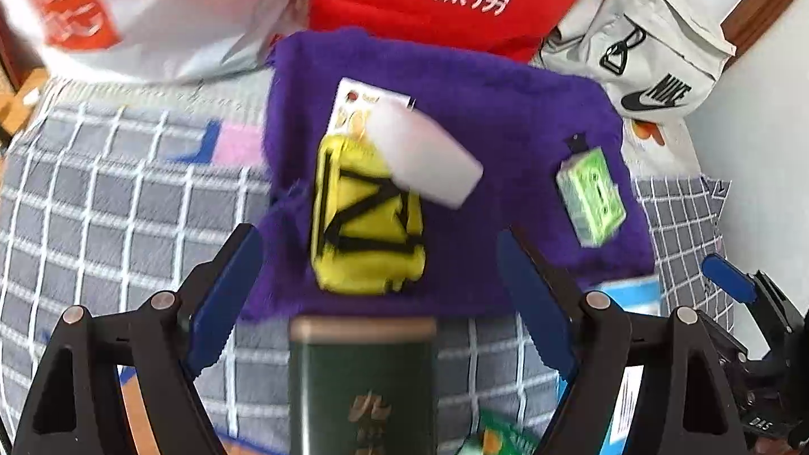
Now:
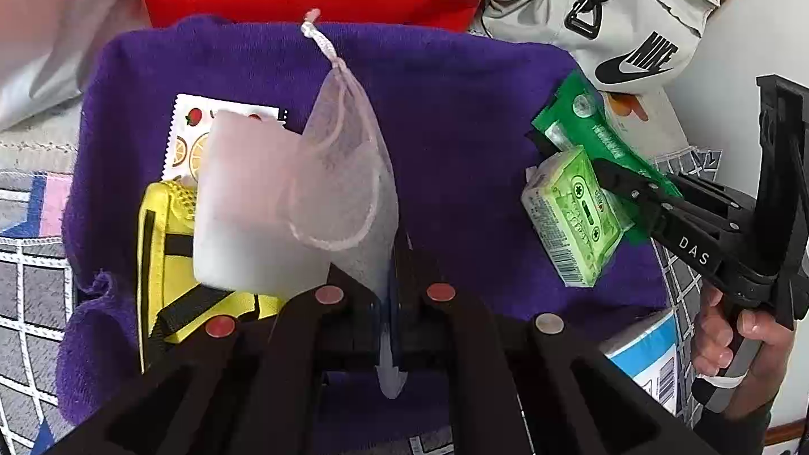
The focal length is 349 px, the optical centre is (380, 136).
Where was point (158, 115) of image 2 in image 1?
[327, 91]
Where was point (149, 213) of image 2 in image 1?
[328, 152]
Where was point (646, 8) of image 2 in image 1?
[662, 55]
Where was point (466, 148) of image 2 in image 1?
[522, 142]
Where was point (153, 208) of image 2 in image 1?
[330, 150]
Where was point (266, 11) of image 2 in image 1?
[400, 32]
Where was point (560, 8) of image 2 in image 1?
[597, 51]
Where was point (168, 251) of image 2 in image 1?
[340, 177]
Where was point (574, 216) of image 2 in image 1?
[590, 193]
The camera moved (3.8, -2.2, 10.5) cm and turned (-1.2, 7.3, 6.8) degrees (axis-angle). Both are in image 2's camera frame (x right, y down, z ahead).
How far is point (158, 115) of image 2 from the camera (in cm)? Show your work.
Match in image 1: (327, 91)
Lens distortion: too large to triangulate
Depth ≈ 16.3 cm
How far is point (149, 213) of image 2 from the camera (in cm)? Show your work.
Match in image 1: (328, 152)
Lens distortion: too large to triangulate
Depth ≈ 12.7 cm
